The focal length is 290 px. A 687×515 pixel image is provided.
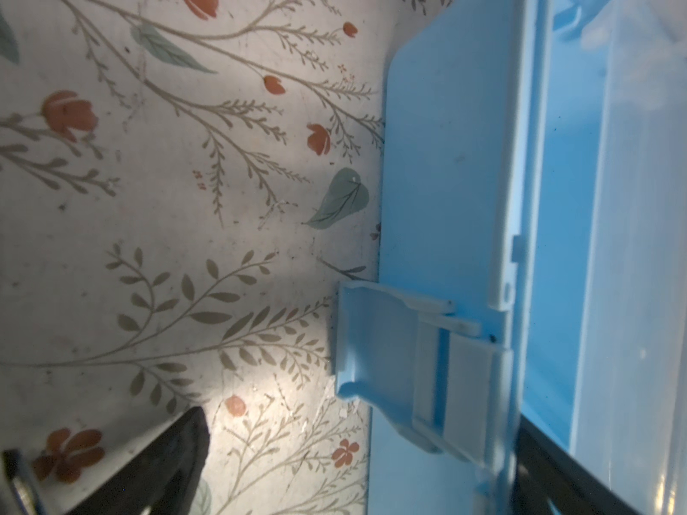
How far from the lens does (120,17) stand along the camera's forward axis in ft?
0.284

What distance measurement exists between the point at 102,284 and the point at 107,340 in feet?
0.055

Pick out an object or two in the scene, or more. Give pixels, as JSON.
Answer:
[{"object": "latch", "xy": [382, 352]}]

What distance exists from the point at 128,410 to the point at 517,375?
0.120 meters

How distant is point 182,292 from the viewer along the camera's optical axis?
0.330 ft

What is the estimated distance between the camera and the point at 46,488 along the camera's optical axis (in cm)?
8.7

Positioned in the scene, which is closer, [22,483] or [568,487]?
[568,487]

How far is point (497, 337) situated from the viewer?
0.260 feet

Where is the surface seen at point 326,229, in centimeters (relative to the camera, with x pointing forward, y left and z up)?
(12.6, 0.7, 1.1)

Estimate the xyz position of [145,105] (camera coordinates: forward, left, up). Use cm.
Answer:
(9.1, 6.2, 4.4)

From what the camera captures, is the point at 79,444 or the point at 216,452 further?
the point at 216,452

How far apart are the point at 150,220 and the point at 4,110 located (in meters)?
0.040

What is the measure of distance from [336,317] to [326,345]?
0.49 inches

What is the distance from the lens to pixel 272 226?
0.376 ft

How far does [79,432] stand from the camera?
0.090 metres

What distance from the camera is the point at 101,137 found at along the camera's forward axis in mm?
87

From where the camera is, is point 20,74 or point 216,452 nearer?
point 20,74

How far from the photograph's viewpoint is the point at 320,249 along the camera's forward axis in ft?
0.413
